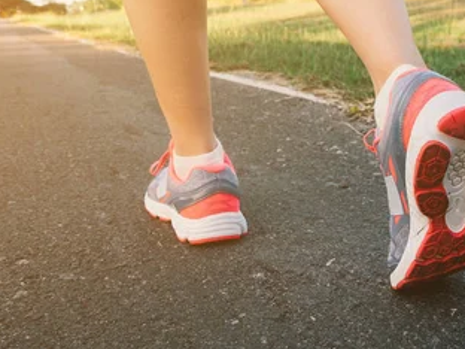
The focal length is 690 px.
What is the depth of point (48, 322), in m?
0.75
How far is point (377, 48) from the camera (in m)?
0.76
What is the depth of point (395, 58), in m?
0.76
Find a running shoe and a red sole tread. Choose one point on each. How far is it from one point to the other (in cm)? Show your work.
Running shoe: pixel (440, 176), depth ≈ 69.6 cm
Red sole tread: pixel (435, 197), depth ≈ 70.2 cm
Difference across the image ≈ 2.2 cm
Depth difference = 70.2 - 69.6 = 0.6 cm
Distance = √(difference across the image² + depth difference²) = √(2.2² + 0.6²) = 2.3 cm
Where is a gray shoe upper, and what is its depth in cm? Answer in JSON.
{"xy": [398, 157], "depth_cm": 72.6}
